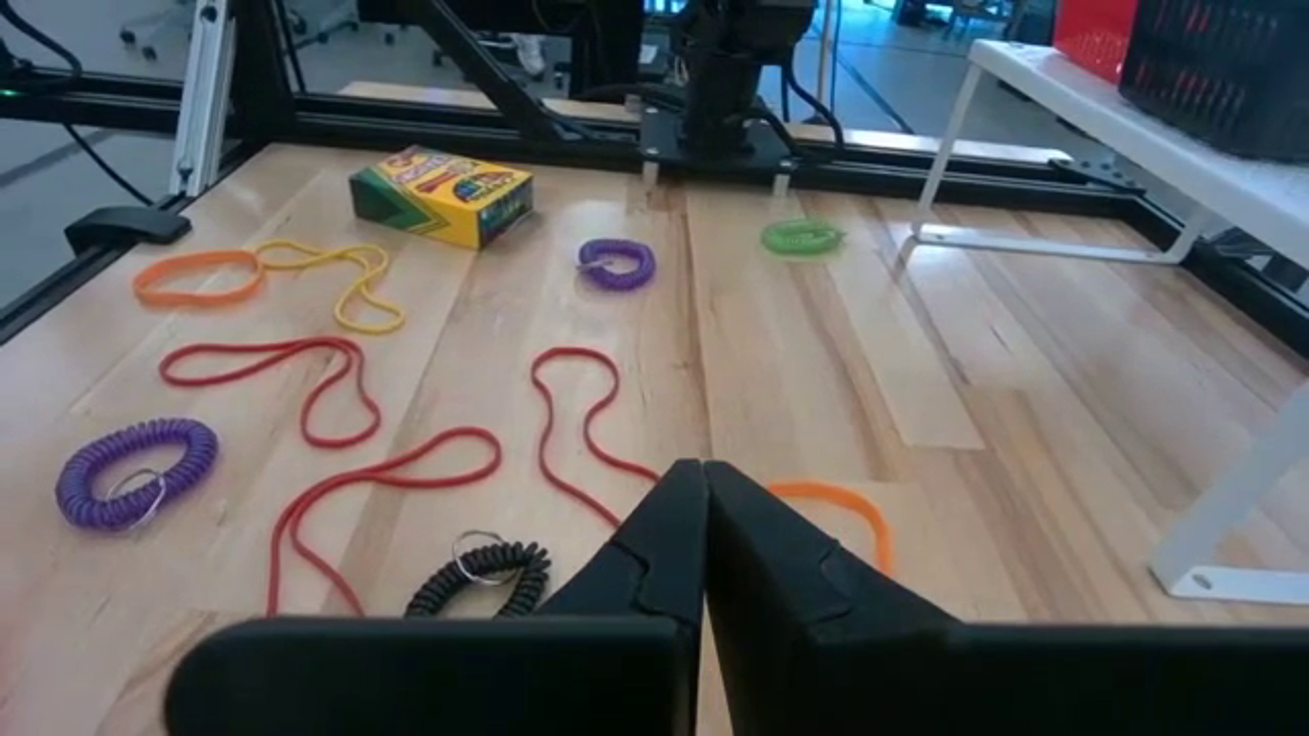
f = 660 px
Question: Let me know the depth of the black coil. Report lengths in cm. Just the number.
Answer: 23.1

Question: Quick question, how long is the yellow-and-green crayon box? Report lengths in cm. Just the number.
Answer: 11.2

